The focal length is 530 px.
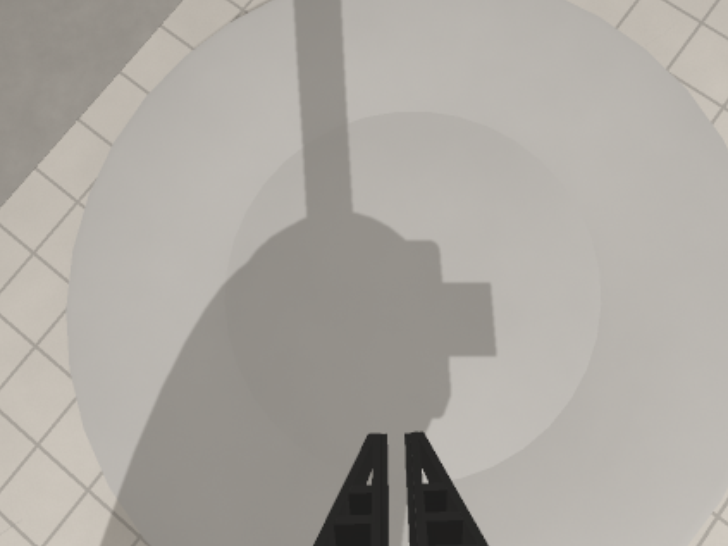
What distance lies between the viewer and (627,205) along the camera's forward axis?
0.634 ft

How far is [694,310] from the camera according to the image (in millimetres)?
180

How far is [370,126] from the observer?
0.707 feet

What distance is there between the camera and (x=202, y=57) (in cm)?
21.3

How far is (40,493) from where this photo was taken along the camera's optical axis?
0.208 meters

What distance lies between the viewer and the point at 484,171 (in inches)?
8.15

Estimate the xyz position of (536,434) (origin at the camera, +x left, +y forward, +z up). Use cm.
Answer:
(-6.3, 18.7, -5.9)

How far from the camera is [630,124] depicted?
0.637 feet

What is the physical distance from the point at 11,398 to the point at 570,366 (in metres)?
0.217

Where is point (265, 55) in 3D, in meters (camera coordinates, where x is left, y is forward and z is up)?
(0.038, 0.214, 0.086)

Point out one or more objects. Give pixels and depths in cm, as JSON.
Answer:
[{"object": "plate", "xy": [420, 286], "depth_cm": 20.2}]

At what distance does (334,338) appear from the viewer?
7.95 inches
